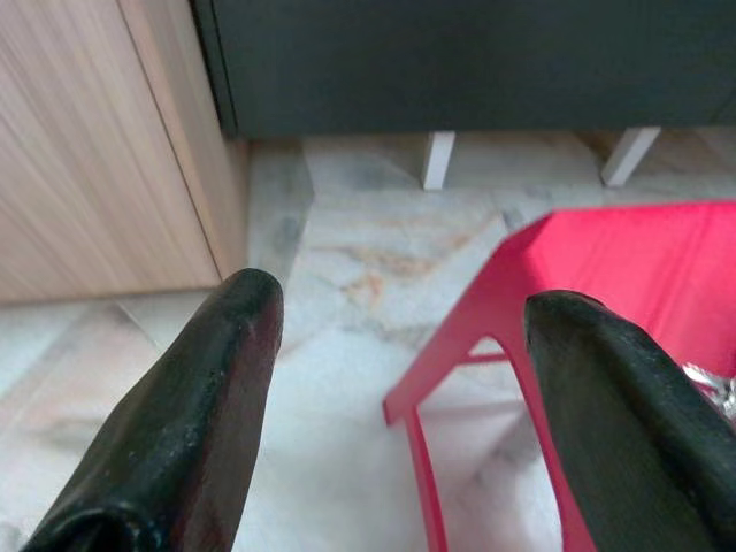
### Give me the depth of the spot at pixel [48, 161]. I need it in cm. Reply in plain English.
About 46.0 centimetres.

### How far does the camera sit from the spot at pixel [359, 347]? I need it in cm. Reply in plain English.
73.6 centimetres or so.

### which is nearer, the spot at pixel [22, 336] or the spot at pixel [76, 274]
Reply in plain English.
That would be the spot at pixel [76, 274].

